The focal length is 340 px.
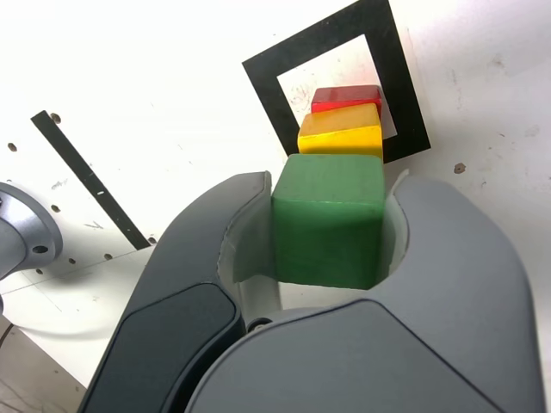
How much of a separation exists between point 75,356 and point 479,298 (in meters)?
0.571

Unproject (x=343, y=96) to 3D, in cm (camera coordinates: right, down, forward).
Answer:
(4.2, -6.5, 19.9)

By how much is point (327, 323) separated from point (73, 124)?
29.5 centimetres

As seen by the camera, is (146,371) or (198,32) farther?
(198,32)

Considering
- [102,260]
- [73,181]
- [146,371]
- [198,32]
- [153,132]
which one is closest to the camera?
[146,371]

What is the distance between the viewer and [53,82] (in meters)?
0.263

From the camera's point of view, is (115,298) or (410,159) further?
(115,298)

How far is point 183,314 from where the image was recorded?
0.070 meters

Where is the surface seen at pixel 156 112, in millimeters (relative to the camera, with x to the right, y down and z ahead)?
(-91, -74, 260)

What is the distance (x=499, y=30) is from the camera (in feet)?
0.634

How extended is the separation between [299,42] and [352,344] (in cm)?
20.5

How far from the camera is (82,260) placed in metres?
0.367

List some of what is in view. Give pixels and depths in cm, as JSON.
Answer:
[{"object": "yellow cube", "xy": [342, 132], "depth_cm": 15.7}, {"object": "red cube", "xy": [346, 95], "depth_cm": 20.1}, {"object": "green cube", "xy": [328, 220], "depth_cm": 11.5}]

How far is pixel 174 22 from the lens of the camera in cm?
22.4

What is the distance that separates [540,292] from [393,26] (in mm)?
249

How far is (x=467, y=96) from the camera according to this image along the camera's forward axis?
0.702 ft

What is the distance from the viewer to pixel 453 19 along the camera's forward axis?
0.638 feet

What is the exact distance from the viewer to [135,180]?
0.976 ft
